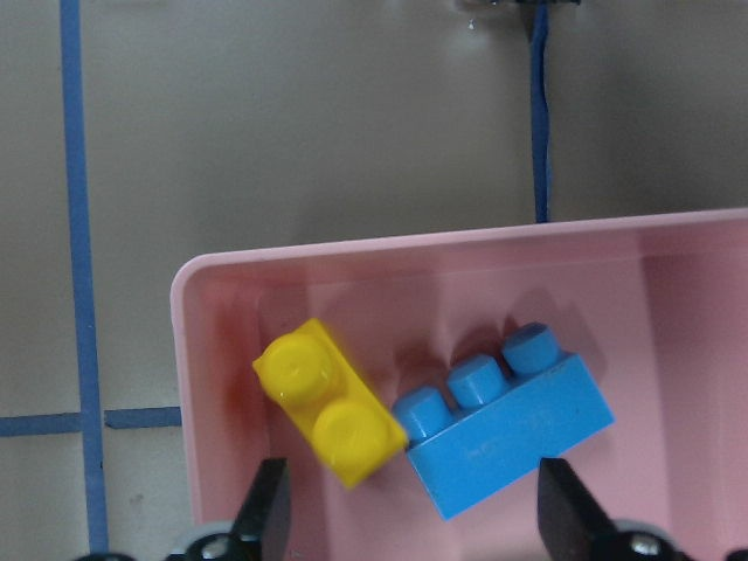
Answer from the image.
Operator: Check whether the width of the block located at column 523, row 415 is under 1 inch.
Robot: no
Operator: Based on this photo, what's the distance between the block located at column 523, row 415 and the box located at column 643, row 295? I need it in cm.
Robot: around 10 centimeters
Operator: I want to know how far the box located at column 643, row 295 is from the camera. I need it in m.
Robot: around 0.29 meters
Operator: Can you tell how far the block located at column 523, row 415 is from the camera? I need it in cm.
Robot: around 26 centimeters
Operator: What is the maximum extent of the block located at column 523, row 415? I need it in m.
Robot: around 0.09 meters
